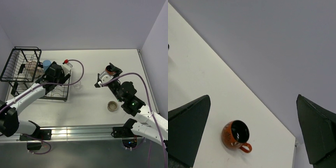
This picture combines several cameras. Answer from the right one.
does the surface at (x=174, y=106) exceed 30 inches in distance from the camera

No

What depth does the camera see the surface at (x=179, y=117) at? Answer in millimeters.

97 millimeters

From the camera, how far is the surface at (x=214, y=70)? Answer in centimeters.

62.9 centimeters

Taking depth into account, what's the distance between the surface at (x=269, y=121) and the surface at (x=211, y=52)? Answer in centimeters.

40.0 centimeters

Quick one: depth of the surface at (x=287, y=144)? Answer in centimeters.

68.9 centimeters

